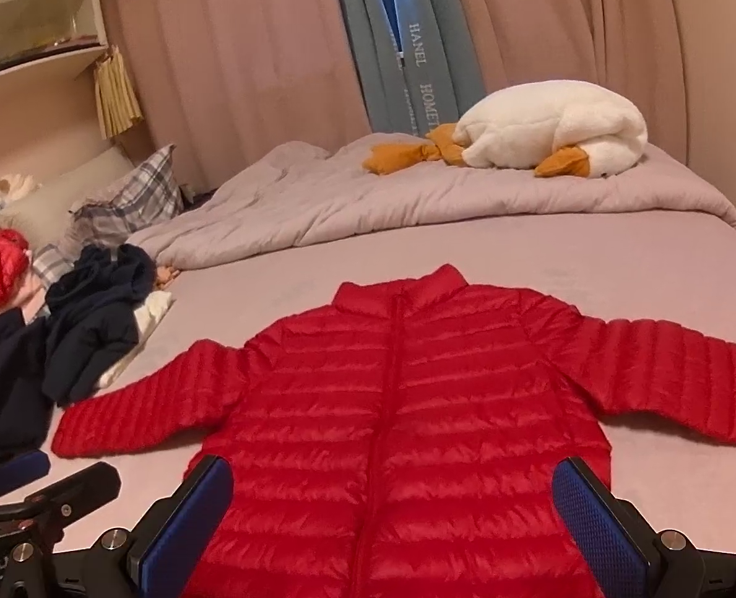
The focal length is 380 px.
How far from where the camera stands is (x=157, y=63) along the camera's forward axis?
1.297 metres

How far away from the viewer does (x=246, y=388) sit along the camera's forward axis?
17.24 inches

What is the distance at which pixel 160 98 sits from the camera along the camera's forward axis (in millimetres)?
1393

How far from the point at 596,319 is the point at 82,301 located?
3.137 ft

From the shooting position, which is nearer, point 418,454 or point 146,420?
point 418,454

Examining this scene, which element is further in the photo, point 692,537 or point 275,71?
point 275,71

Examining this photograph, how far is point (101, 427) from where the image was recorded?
1.507 feet

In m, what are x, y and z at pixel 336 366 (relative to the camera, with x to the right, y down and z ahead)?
(-0.037, 0.078, 0.440)

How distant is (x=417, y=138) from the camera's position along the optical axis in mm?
1310

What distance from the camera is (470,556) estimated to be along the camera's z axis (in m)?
0.214

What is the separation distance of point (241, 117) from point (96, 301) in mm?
1083

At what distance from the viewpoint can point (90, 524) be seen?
0.330m

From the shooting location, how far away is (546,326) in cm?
39.2

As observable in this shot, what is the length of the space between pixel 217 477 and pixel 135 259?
1.017m

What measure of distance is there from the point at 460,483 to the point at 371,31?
145.7cm

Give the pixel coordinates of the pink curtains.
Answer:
(247, 30)

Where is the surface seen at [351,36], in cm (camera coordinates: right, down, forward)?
(-7.7, -99.3, 118.5)
